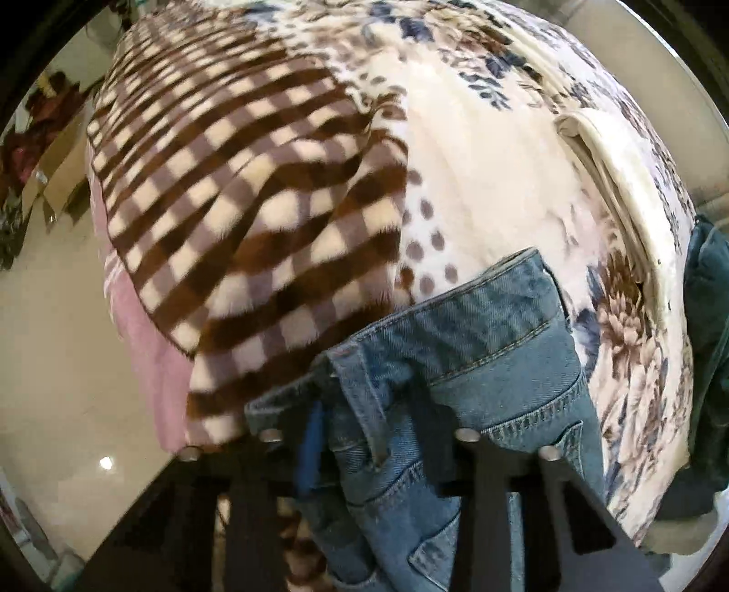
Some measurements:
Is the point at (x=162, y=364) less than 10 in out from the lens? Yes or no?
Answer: yes
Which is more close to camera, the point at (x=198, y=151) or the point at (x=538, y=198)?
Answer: the point at (x=198, y=151)
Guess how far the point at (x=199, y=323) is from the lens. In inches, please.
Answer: 5.4 in
